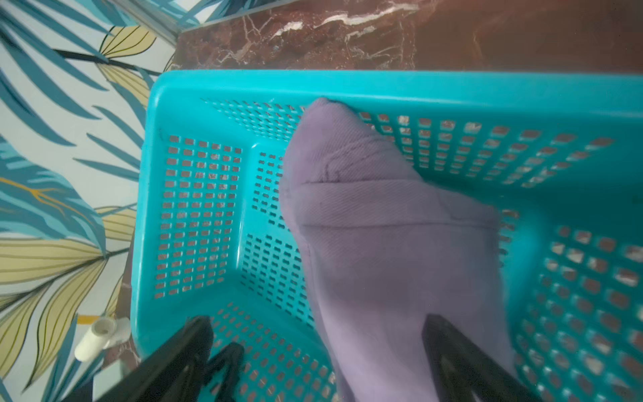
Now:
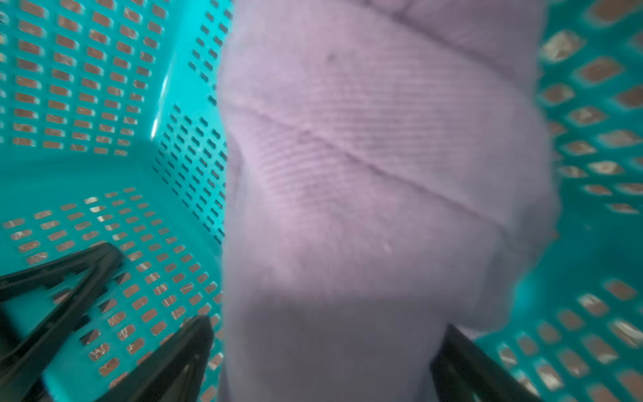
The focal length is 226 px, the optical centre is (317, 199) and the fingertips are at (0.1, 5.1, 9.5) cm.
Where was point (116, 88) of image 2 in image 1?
[207, 239]
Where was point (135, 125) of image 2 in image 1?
[227, 257]
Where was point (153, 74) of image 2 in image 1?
[234, 221]
